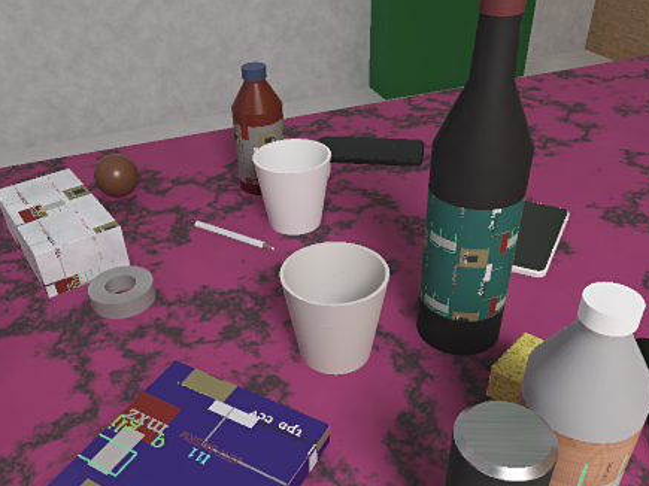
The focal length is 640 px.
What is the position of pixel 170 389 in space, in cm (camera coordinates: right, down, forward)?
(-12.8, 12.2, 51.5)

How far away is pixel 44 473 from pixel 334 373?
24.9 centimetres

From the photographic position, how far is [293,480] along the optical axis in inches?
17.51

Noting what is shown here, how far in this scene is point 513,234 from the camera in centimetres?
52.0

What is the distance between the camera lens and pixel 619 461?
0.37m

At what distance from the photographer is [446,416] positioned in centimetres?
51.6

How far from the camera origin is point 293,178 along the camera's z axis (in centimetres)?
69.6

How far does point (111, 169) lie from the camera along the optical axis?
80.1 centimetres

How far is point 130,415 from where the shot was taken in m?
0.49

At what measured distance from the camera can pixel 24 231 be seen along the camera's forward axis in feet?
2.18

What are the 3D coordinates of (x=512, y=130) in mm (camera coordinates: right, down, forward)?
(134, -80, 472)

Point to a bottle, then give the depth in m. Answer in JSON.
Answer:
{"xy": [478, 187], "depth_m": 0.483}
